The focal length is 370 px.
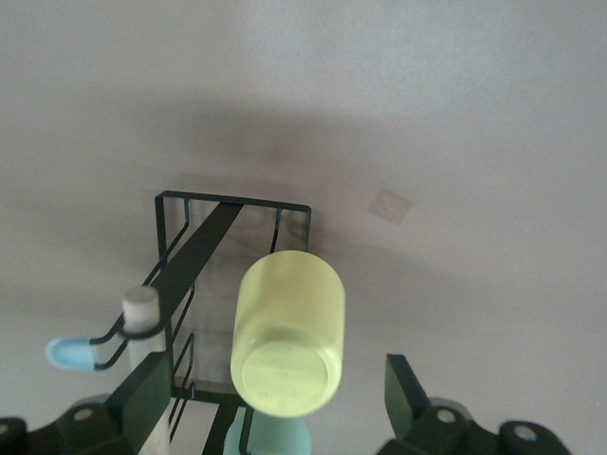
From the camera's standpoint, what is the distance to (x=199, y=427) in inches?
16.50

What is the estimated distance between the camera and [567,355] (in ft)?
1.14

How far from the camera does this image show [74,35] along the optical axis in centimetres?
27.0

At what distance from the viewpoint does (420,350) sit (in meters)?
0.36

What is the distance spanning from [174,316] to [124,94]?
0.21 m

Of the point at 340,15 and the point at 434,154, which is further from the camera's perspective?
the point at 434,154

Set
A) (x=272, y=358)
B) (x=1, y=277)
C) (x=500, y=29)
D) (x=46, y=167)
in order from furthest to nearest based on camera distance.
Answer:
(x=1, y=277) > (x=46, y=167) > (x=500, y=29) > (x=272, y=358)

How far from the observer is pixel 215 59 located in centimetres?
27.0

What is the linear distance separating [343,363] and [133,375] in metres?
0.28

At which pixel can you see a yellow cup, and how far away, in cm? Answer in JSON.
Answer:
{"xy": [290, 336], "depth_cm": 18.4}

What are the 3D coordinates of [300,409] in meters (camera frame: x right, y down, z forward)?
(-0.003, 0.096, 0.195)

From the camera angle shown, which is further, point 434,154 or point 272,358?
point 434,154

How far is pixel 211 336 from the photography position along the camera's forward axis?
1.212 ft

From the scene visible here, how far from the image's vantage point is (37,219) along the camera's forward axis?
33.1cm

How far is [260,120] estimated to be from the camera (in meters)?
0.28

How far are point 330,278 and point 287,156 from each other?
113mm

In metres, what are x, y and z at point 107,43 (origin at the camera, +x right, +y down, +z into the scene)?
(-0.148, -0.138, 0.270)

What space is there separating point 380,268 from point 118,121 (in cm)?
25.1
